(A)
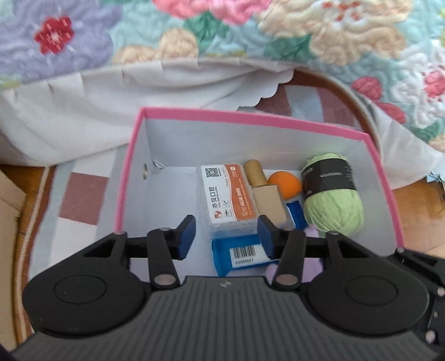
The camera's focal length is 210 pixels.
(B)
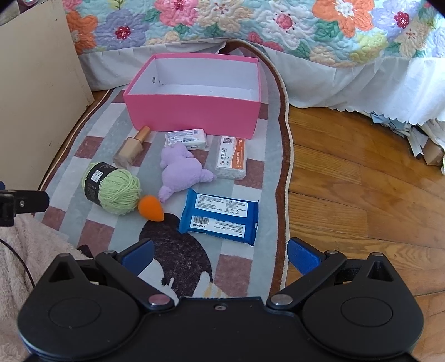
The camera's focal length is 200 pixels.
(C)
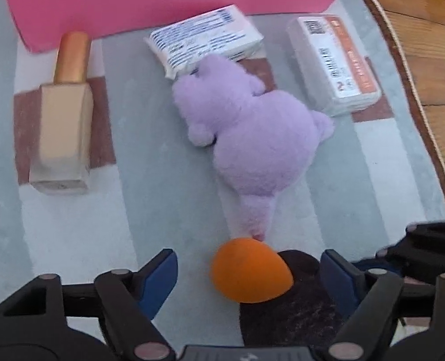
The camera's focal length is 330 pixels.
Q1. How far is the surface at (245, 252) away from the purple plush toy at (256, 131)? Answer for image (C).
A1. Roughly 74 millimetres.

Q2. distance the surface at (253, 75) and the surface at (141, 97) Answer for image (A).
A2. I get 166 millimetres.

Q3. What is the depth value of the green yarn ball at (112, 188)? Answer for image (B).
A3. Depth: 304 millimetres.

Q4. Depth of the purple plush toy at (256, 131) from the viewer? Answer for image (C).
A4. Around 205 millimetres.

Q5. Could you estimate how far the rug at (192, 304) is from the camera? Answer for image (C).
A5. Depth: 204 millimetres.

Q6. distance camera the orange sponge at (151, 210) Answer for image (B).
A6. It's roughly 340 millimetres from the lens.

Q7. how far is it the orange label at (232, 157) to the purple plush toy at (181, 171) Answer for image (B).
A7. That's roughly 101 millimetres.

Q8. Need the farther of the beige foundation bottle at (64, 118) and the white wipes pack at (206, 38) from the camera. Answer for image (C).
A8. The farther one is the white wipes pack.

